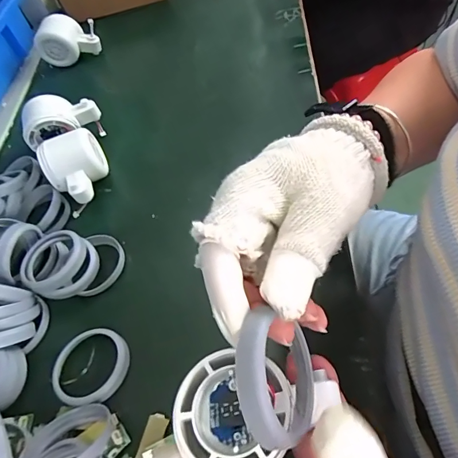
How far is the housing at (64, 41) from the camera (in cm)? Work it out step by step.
Endpoints: (33, 41), (100, 41)
True span ≈ 9.8 cm
Span in pixels = 100 − 33 = 67 px
Focal length ≈ 390 px
Depth = focal length × true span / span in pixels = 390 × 9.8 / 67 = 57.0 cm
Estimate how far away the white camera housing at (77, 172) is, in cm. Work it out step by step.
Endpoints: (46, 140), (85, 205)
True span ≈ 8.2 cm
Span in pixels = √((85 − 46)² + (205 − 140)²) = 76 px
Depth = focal length × true span / span in pixels = 390 × 8.2 / 76 = 42.1 cm
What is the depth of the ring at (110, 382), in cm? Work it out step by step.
Endpoints: (91, 329), (91, 403)
True span ≈ 6.1 cm
Span in pixels = 403 − 329 = 74 px
Depth = focal length × true span / span in pixels = 390 × 6.1 / 74 = 32.1 cm
